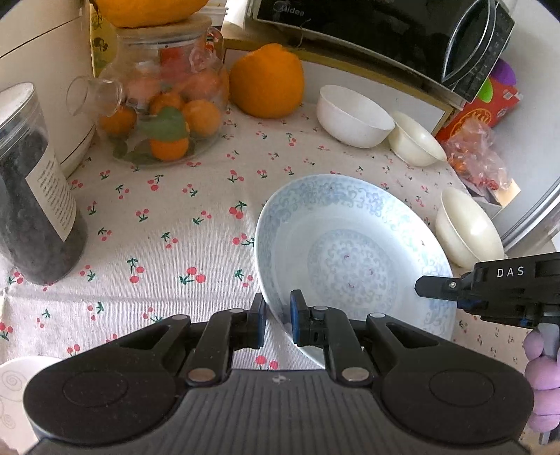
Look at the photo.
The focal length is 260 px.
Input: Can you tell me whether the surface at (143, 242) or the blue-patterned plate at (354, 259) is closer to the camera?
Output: the surface at (143, 242)
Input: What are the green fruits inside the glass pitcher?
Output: The fruits in it are orange, not green.
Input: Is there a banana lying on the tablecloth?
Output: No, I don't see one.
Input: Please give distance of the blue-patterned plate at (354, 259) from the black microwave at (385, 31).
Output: 32.8 cm
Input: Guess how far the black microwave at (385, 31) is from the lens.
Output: 26.2 cm
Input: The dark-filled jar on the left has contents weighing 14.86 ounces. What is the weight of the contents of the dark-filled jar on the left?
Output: The jar's contents weigh 14.86 ounces.
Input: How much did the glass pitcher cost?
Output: I can't tell the pitcher's price from the photo.
